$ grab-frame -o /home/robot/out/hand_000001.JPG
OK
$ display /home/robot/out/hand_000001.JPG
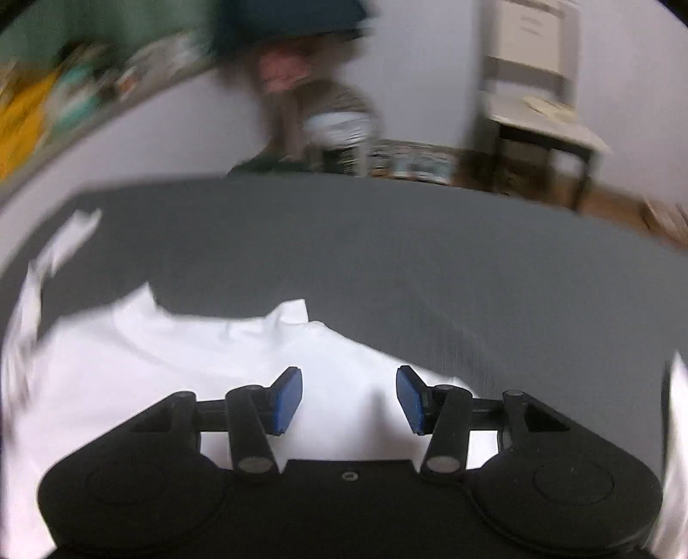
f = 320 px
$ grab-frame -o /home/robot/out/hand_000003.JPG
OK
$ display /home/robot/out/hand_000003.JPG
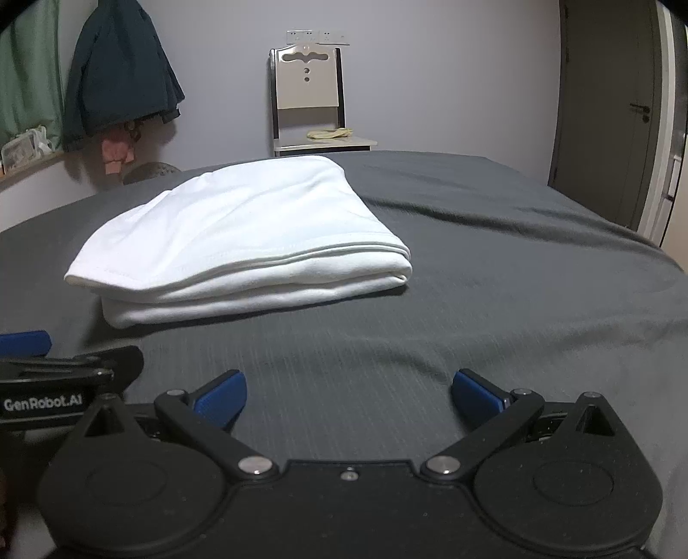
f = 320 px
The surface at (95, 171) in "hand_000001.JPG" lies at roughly 66 centimeters from the camera.
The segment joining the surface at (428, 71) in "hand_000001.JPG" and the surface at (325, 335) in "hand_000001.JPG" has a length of 152 centimeters.
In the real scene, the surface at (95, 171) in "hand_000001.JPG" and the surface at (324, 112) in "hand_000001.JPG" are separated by 116 centimeters, point to point.
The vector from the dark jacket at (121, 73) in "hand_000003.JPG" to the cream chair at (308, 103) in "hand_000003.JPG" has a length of 97 centimeters.
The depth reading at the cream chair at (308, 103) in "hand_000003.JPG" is 146 centimeters.
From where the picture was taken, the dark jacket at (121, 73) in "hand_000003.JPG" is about 84 centimeters away.
